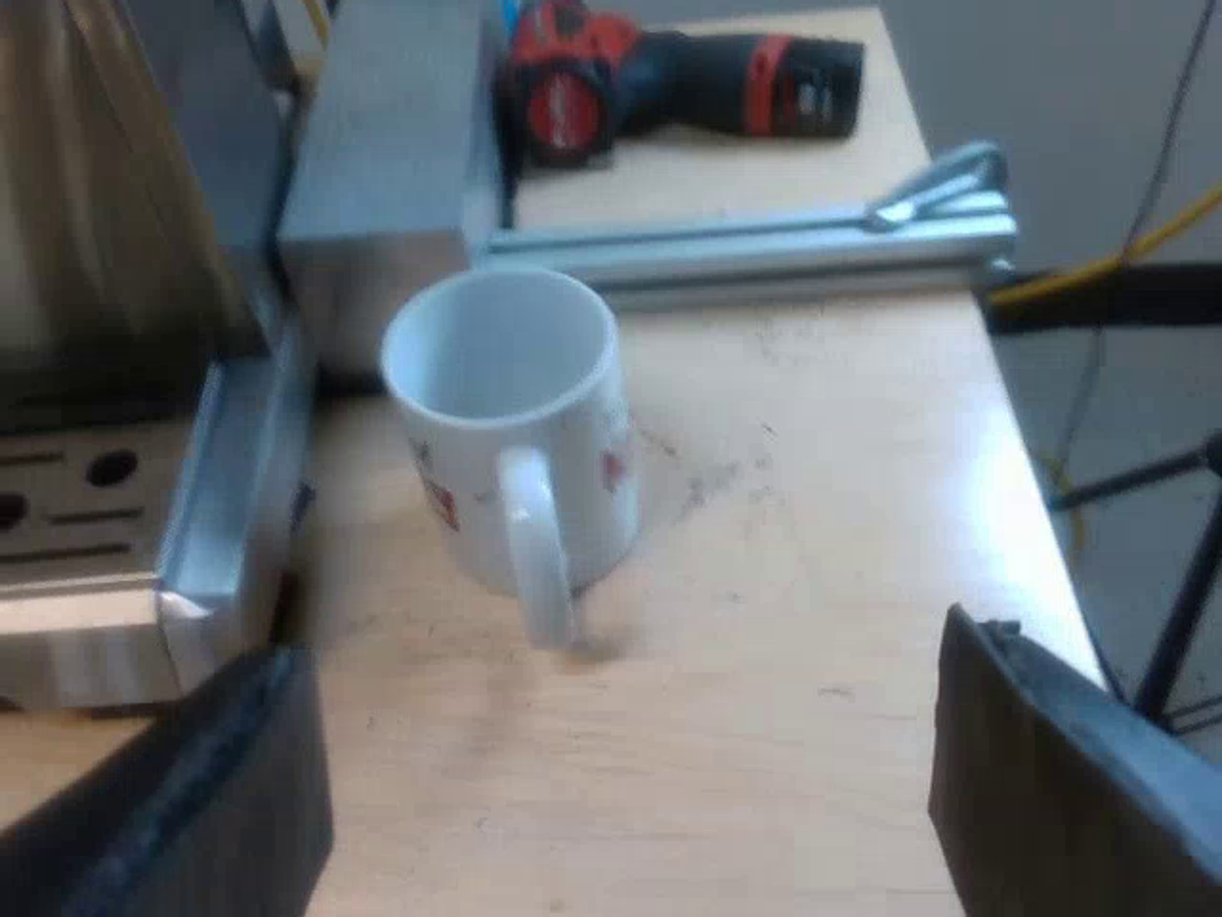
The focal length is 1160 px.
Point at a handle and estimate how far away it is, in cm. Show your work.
Position in the image: (531, 526)
Endpoints: (516, 447), (555, 646)
Size in pixels = √((555 − 516)² + (646 − 447)²) = 203 px
Physical size ≈ 6.9 cm
Depth = focal length × physical size / size in pixels = 1160 × 6.9 / 203 = 39.4 cm
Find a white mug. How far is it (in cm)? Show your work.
Position in the image: (503, 377)
Endpoints: (469, 270), (586, 583)
Size in pixels = √((586 − 469)² + (583 − 270)²) = 334 px
Physical size ≈ 12.4 cm
Depth = focal length × physical size / size in pixels = 1160 × 12.4 / 334 = 43.1 cm
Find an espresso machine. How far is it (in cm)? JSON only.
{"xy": [159, 363], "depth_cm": 46.6}
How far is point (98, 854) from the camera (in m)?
0.072
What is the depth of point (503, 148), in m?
0.604
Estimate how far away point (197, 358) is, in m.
0.466
